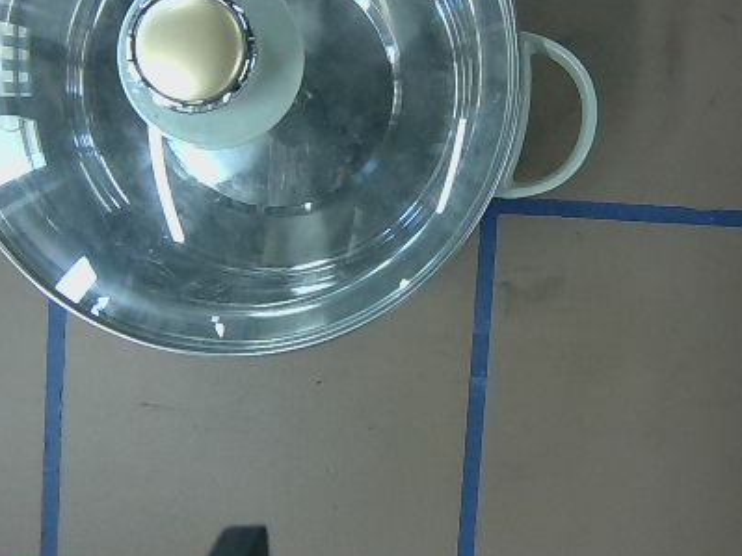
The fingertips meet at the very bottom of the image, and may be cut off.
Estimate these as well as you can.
the lid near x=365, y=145 horizontal side vs hand: Left.
the lid offset from the gripper tips along pointing direction: 0.298 meters.
